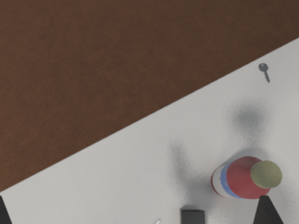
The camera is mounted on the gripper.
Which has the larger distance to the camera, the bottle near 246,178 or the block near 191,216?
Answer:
That would be the block.
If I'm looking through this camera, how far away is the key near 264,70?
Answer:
It's about 50.6cm away.
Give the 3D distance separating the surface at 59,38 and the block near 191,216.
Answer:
It comes to 126.8cm.
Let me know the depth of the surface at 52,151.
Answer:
It's roughly 117.1cm from the lens.
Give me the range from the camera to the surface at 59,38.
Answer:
Roughly 137.0cm.
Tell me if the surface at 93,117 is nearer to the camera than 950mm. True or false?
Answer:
False
